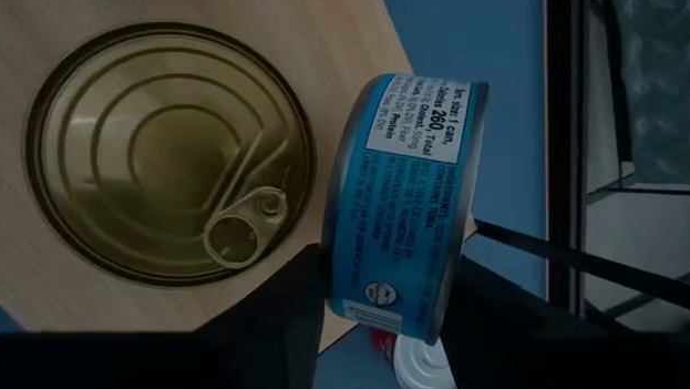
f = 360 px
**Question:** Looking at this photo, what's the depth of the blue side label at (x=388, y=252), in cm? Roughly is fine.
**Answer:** Approximately 9 cm

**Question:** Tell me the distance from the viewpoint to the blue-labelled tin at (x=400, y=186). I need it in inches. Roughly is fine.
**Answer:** Approximately 3 in

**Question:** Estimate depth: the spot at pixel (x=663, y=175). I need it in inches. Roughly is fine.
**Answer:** Approximately 55 in

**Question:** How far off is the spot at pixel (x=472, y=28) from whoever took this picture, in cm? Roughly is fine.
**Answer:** Approximately 24 cm

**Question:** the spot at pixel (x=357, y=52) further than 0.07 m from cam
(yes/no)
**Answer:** Yes

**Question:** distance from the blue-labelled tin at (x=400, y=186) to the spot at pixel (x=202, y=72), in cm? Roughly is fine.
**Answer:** Approximately 8 cm

